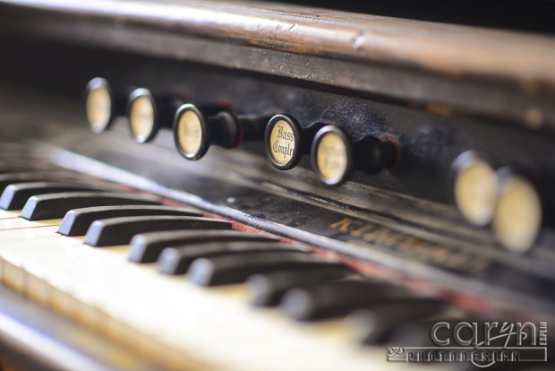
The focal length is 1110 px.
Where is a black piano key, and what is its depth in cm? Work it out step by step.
Location: (248, 265)
Endpoints: (187, 272), (328, 260)
Size in pixels = sqrt((328 - 187)^2 + (272 - 260)^2) = 142 px
Physical size ≈ 6.6 cm
Depth = focal length * physical size / size in pixels = 1110 * 6.6 / 142 = 51.6 cm
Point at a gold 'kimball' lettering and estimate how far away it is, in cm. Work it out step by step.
Location: (410, 245)
Endpoints: (331, 224), (487, 267)
Size in pixels = sqrt((487 - 331)^2 + (267 - 224)^2) = 162 px
Physical size ≈ 7.6 cm
Depth = focal length * physical size / size in pixels = 1110 * 7.6 / 162 = 52.1 cm
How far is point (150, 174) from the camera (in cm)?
69.7
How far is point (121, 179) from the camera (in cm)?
70.9
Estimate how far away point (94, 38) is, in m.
0.737
